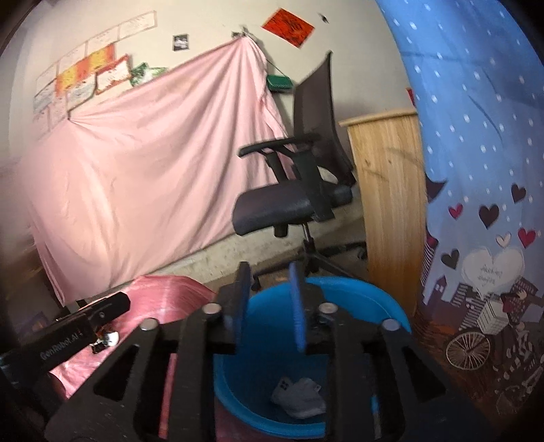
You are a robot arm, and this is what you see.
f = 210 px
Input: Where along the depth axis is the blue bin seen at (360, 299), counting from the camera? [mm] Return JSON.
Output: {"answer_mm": 286}
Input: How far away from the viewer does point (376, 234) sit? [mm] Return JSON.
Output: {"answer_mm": 627}
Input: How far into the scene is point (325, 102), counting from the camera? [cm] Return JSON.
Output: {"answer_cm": 59.5}
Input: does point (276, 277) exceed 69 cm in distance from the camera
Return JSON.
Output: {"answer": true}
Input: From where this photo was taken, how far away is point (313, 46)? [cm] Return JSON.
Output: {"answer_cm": 112.8}
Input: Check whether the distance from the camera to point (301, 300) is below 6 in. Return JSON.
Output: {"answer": true}
